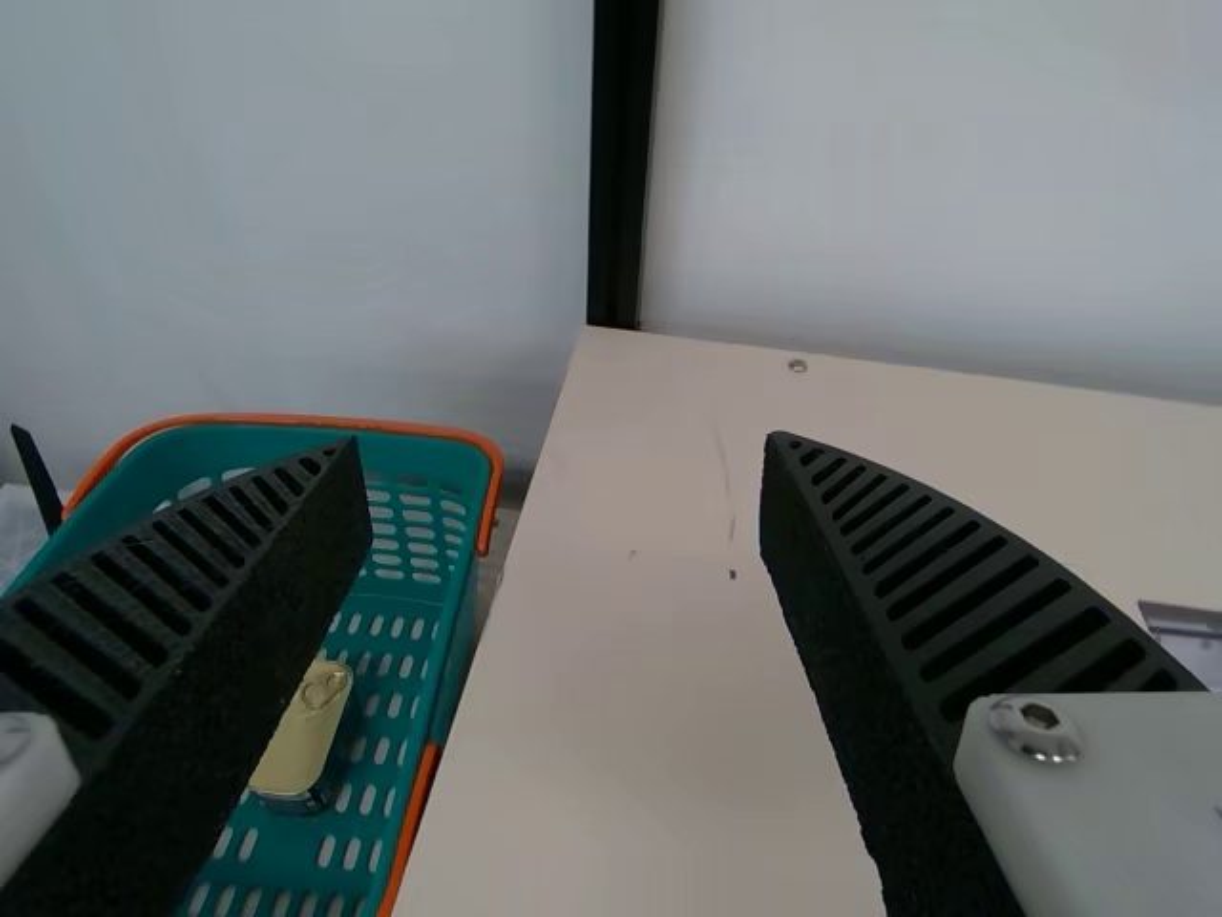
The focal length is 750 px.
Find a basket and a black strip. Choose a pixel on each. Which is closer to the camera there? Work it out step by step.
Basket: pixel (401, 631), depth ≈ 63.9 cm
Black strip: pixel (604, 276), depth ≈ 56.7 cm
Comparison: 56.7 < 63.9
Answer: black strip
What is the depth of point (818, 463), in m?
0.118
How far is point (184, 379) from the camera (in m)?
0.771
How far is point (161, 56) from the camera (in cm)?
53.0
